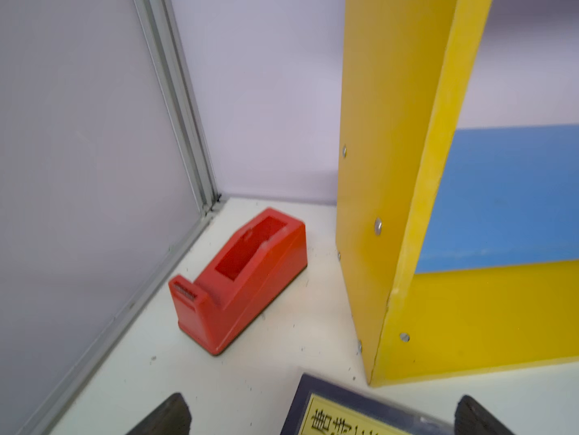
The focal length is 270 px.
Q1. Looking at this frame, how far are the fingertips from the red tape dispenser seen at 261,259?
A1. 8.0 inches

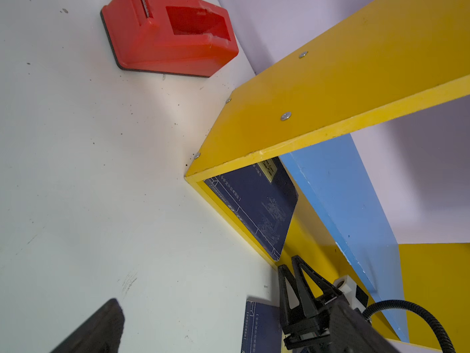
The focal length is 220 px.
Q2. Looking at this frame, how far are the fingertips from the red tape dispenser?
A2. 10.1 inches

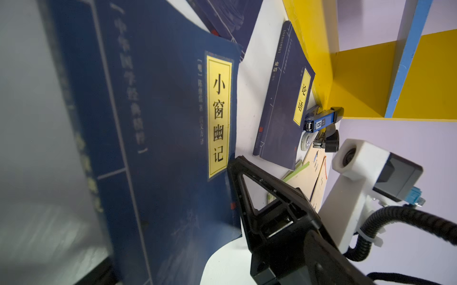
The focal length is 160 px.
Q3. Looking at this frame, how far are the fingertips from the dark navy book seen at 146,72?
A3. 3.8 inches

